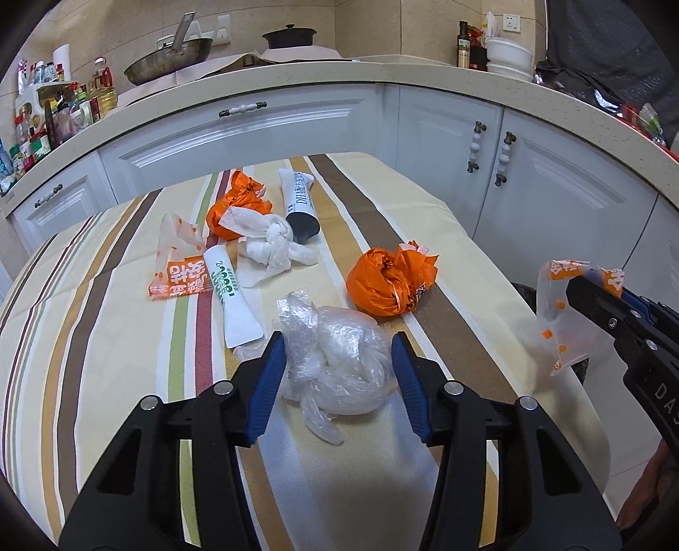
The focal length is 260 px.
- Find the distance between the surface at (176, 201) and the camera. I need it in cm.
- 30.3cm.
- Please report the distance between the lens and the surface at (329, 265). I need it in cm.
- 19.5cm.
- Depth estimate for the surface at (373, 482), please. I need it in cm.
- 8.9cm.
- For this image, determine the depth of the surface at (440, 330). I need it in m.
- 0.150m.
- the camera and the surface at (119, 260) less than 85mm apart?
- No.
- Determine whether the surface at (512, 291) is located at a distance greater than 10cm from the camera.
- Yes.
